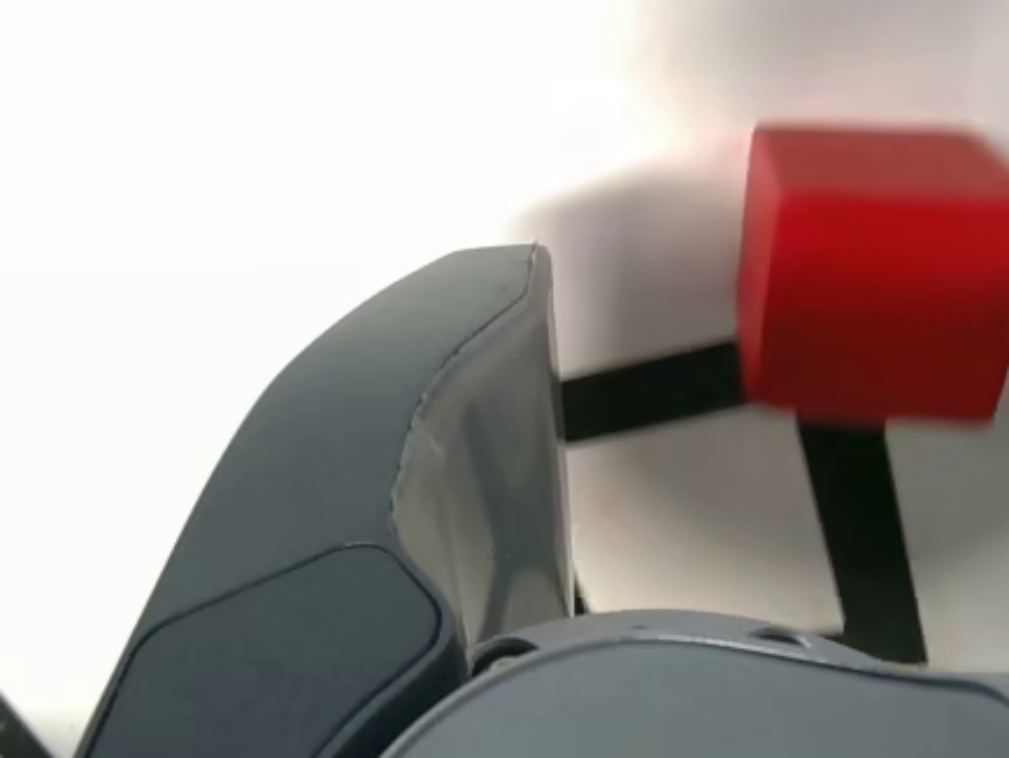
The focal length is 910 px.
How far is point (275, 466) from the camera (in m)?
0.086
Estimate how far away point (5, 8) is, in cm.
17.7
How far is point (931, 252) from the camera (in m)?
0.138
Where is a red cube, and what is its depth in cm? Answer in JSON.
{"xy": [889, 242], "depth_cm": 13.8}
